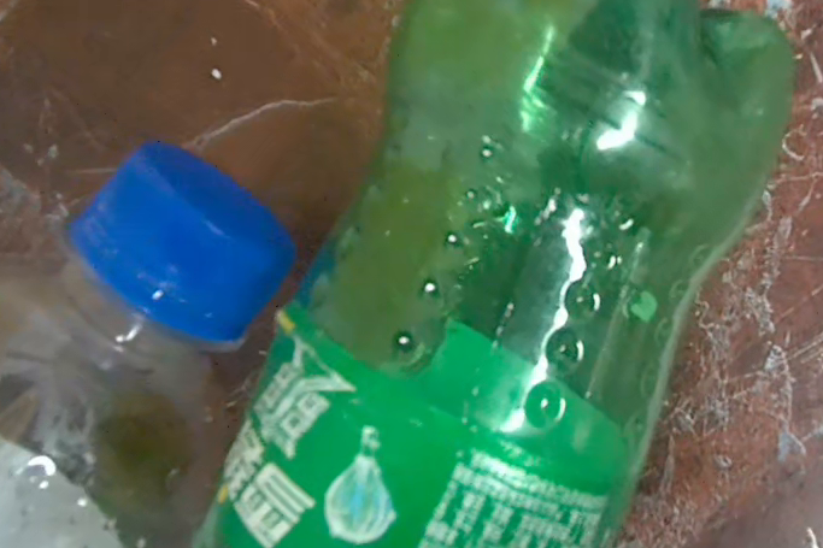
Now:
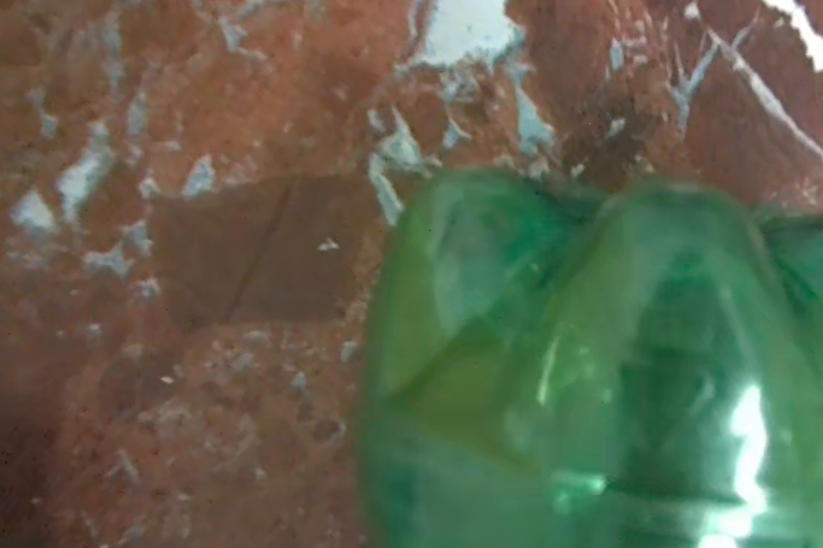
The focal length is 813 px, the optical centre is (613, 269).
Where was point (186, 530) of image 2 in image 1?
hidden
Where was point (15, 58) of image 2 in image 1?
out of view
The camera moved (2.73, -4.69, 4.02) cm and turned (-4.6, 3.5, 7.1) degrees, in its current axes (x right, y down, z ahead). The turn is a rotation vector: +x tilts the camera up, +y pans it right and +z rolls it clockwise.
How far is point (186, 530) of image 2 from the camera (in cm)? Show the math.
Same point in image 1: hidden, so can't triangulate
Depth by eye ≈ 12.2 cm
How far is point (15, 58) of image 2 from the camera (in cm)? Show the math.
Same point in image 1: out of view, so can't triangulate
Depth by eye ≈ 11.9 cm
